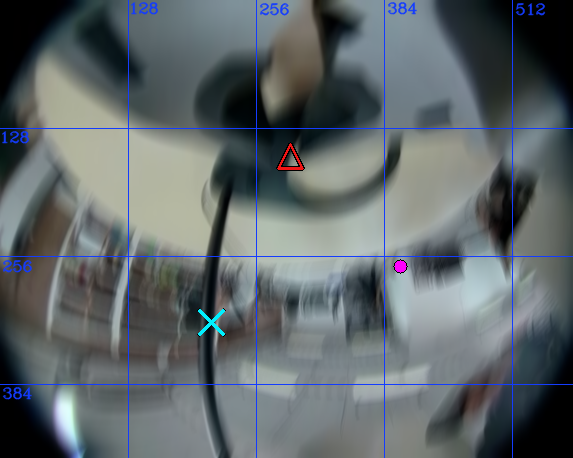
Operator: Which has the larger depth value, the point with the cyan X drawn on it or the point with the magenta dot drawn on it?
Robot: point with the magenta dot drawn on it
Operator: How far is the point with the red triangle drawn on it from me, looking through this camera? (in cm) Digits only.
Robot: 11.9
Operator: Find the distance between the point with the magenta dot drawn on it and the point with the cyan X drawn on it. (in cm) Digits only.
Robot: 483.7
